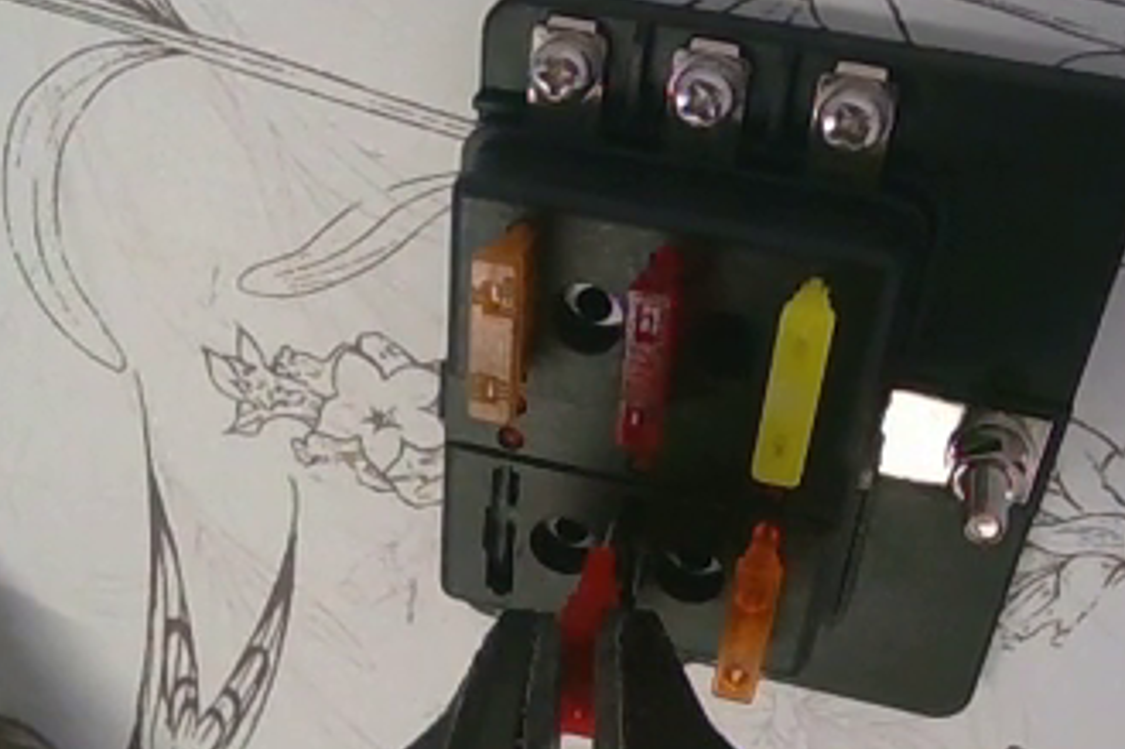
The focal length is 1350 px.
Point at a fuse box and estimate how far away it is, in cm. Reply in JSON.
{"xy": [853, 234], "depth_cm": 13.3}
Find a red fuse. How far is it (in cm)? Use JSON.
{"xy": [589, 607], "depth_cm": 14.2}
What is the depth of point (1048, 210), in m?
0.137
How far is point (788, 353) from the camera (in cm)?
13.5
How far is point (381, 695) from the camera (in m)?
0.210
